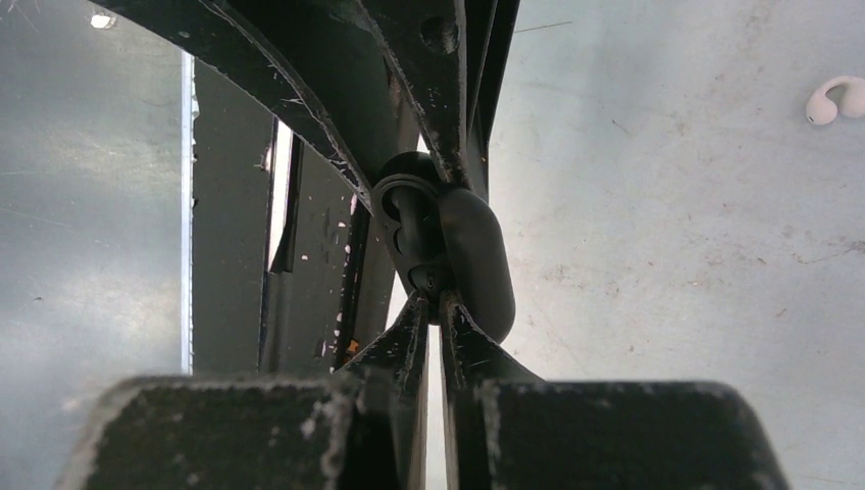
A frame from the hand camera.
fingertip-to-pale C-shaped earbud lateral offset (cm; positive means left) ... -20
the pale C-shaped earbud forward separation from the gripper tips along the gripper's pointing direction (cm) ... 12
